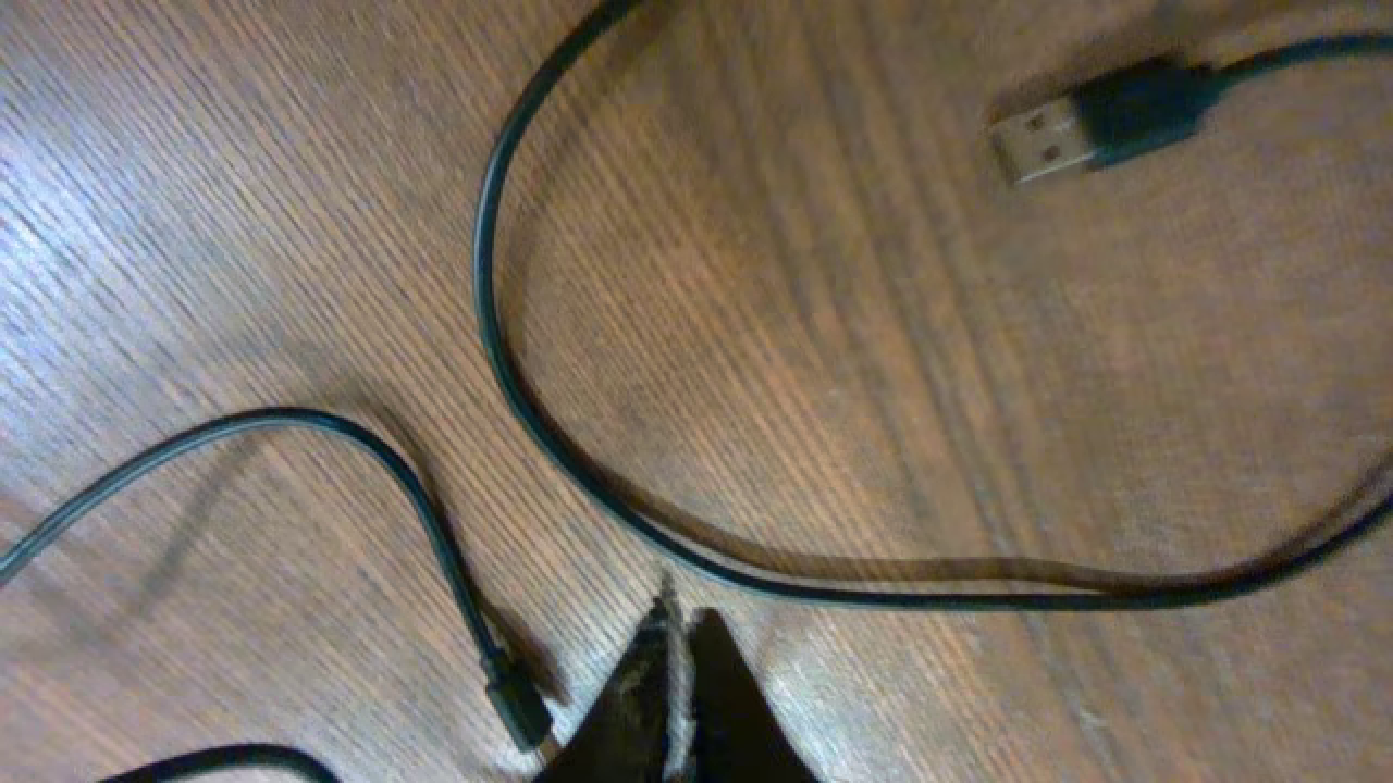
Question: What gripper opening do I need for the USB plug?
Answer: 0.6 in

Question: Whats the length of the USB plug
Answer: 1.5 in

